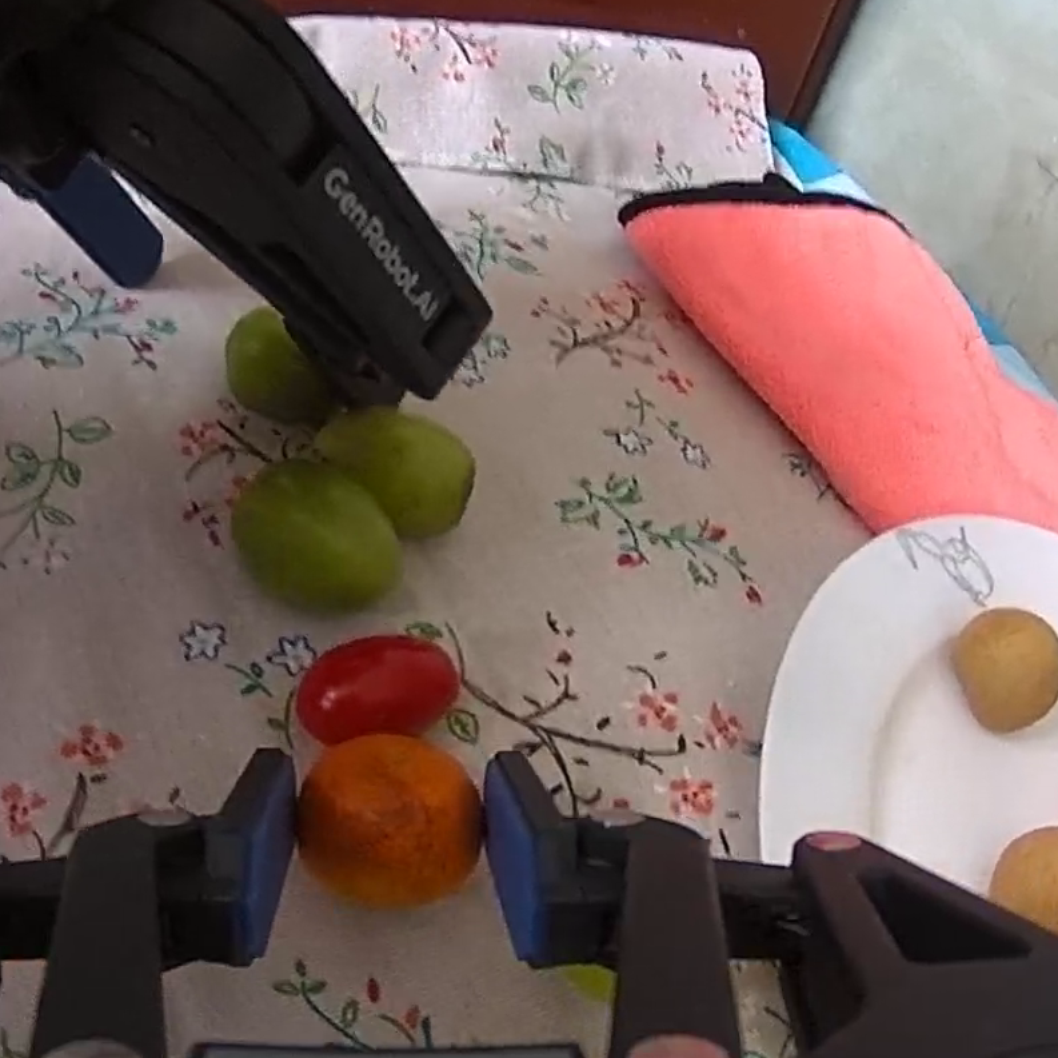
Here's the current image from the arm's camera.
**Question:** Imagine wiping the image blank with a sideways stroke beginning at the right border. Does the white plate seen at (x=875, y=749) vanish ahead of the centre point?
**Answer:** yes

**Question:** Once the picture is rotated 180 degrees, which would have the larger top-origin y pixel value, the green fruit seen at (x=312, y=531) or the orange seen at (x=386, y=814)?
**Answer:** the green fruit

